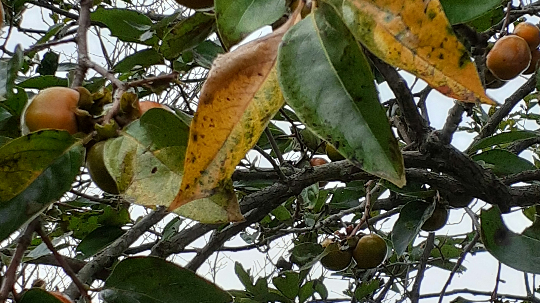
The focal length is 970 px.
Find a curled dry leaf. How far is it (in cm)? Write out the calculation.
Location: (231, 115)
Edges: (175, 209), (296, 15)
Apparent span = sqrt((296 - 175)^2 + (209 - 15)^2) = 229 px
True span: about 10.2 cm
Distance from the camera = focal length * true span / apparent span = 970 * 10.2 / 229 = 43.2 cm
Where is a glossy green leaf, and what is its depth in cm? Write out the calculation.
Location: (337, 93)
Edges: (298, 23), (397, 185)
Apparent span = sqrt((397 - 298)^2 + (185 - 23)^2) = 190 px
True span: about 8.5 cm
Distance from the camera = focal length * true span / apparent span = 970 * 8.5 / 190 = 43.4 cm
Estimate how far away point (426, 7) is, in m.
0.417
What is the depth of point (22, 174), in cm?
52.6
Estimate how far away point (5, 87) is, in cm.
68.6
